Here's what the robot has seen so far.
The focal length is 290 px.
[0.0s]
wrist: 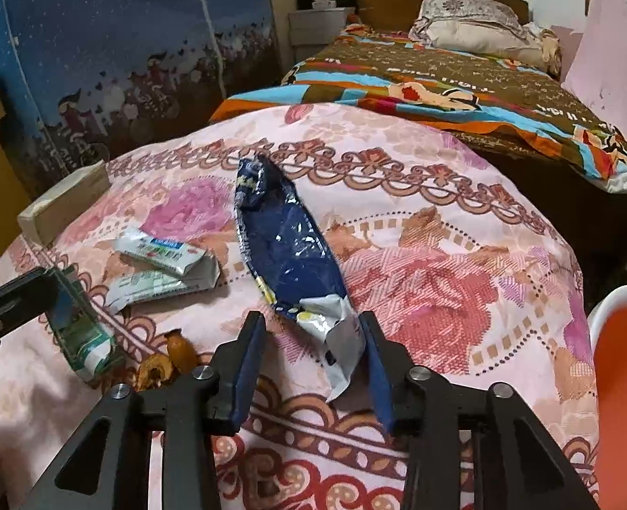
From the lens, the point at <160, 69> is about 72.9 centimeters away.
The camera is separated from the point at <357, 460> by 8.1 centimeters.
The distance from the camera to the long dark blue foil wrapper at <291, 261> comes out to 13.1 centimeters.
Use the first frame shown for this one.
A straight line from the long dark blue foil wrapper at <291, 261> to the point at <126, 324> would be 10.3 centimeters long.
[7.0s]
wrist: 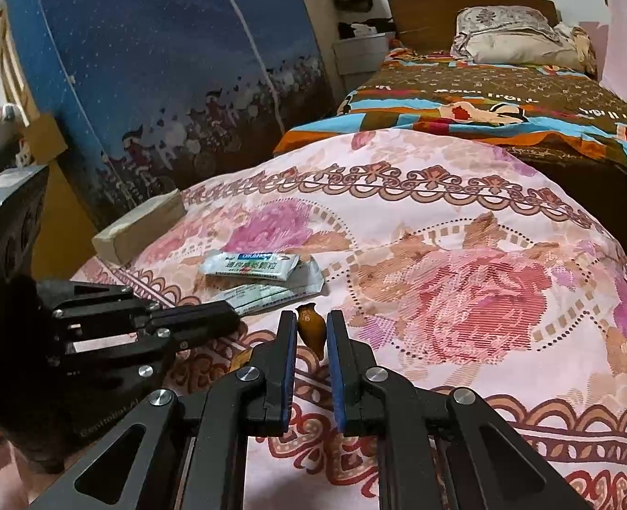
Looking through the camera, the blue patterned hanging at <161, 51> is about 65.7 centimeters away.
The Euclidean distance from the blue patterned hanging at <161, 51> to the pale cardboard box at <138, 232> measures 77.9 centimeters.
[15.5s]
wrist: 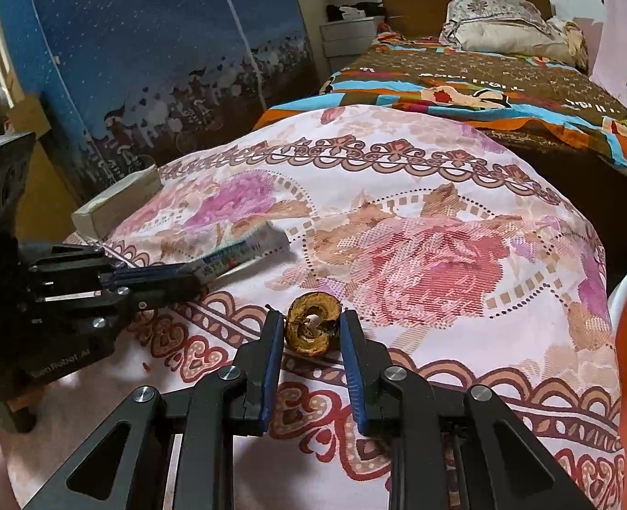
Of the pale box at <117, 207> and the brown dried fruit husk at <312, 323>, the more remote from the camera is the pale box.
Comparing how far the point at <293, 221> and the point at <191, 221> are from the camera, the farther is the point at <191, 221>.
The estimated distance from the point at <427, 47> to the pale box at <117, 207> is 184.8 centimeters.
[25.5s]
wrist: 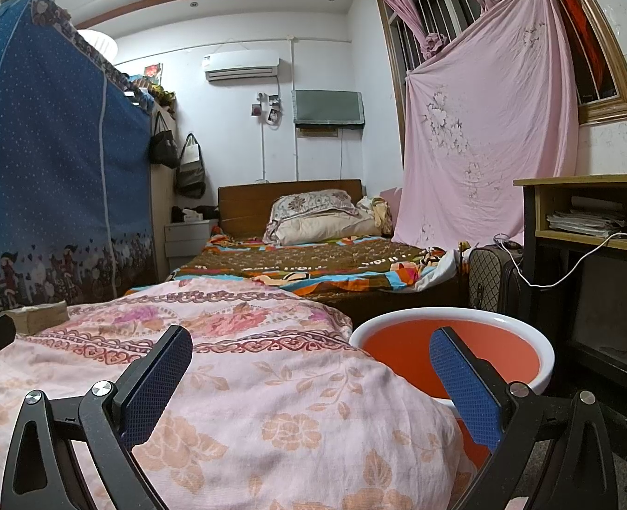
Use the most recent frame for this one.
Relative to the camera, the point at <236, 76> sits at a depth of 251.3 centimeters.
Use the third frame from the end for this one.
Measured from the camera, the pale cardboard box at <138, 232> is 30.3 centimeters away.
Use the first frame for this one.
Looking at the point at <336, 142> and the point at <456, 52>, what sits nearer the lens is the point at <336, 142>.
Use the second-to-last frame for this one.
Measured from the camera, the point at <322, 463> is 7.7 centimeters away.
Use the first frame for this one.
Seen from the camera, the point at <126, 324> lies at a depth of 13.4 centimeters.
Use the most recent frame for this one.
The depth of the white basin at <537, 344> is 27.9 centimeters.
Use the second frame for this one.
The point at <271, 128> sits 119.4 centimeters from the camera.
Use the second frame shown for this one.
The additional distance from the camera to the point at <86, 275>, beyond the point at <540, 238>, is 15.2 centimeters.
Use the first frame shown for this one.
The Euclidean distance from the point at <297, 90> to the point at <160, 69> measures 61.5 centimeters.
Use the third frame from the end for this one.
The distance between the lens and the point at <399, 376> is 7.8 centimeters.
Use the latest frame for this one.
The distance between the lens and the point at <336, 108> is 269.0 centimeters.
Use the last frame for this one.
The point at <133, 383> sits 6.6 centimeters from the camera.
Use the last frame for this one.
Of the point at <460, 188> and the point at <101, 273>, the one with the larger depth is the point at <460, 188>.
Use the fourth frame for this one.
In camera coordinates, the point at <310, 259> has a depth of 153.5 centimeters.
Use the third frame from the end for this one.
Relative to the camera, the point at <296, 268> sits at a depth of 17.1 centimeters.
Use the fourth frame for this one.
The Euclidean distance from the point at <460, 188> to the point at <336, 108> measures 182.9 centimeters.
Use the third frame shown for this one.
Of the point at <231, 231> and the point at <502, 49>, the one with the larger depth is the point at <502, 49>.
